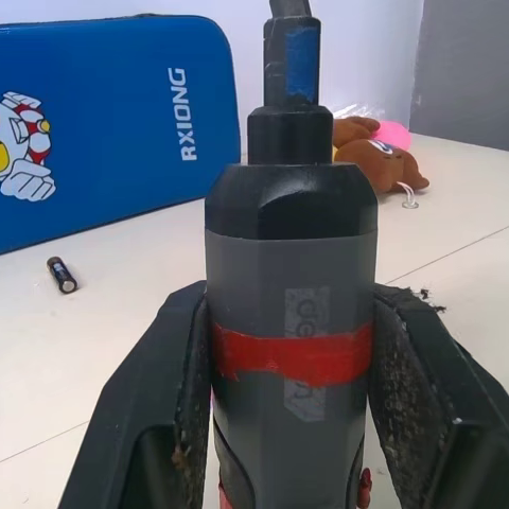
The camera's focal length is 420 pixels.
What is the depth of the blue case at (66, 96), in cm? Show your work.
Real size ≈ 18.3 cm
Edge pixels: (62, 23), (76, 231)
Size in the image = sqrt((76 - 62)^2 + (231 - 23)^2) = 208 px
Depth = focal length * real size / size in the image = 420 * 18.3 / 208 = 37.0 cm
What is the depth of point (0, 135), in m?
0.344
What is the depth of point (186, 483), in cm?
6.4
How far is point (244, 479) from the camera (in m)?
0.086
